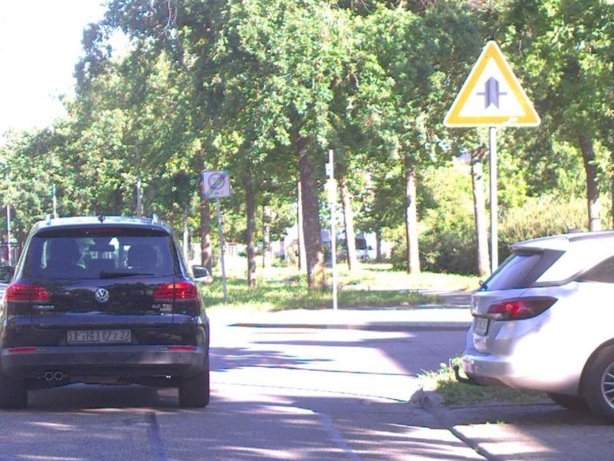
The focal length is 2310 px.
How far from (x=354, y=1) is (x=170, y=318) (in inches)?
1205

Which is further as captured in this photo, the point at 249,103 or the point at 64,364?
the point at 249,103

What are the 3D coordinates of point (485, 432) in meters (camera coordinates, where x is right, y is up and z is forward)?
(1.35, -1.53, 17.67)

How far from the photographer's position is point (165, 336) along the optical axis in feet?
61.7

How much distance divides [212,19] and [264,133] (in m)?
3.68

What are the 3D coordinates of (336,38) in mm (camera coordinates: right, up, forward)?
(577, 3825, 46496)

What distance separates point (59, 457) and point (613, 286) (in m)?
4.63

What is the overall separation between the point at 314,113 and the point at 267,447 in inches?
1242

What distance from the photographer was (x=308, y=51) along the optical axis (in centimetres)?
4618

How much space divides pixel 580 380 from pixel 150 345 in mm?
3490

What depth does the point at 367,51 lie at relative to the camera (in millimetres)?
45918

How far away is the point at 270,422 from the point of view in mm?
18659

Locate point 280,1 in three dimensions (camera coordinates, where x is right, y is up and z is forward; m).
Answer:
(-0.53, 4.61, 46.86)

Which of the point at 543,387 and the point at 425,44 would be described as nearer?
the point at 543,387

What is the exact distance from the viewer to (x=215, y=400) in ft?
63.7

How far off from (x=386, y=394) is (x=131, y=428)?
4.28 meters

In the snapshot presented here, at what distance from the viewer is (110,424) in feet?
60.0

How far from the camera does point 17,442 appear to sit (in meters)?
16.9

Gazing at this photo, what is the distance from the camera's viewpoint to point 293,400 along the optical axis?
68.6 feet

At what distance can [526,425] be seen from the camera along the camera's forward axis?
18.0 meters
